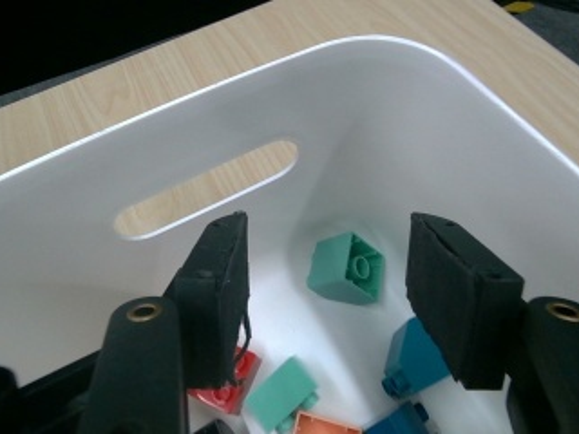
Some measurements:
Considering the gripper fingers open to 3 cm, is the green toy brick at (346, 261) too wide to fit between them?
Yes

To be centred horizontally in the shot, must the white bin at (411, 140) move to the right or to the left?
Left

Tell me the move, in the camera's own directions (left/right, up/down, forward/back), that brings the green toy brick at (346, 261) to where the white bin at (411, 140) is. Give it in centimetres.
Right by 2.0 cm, up by 5.7 cm, back by 5.3 cm

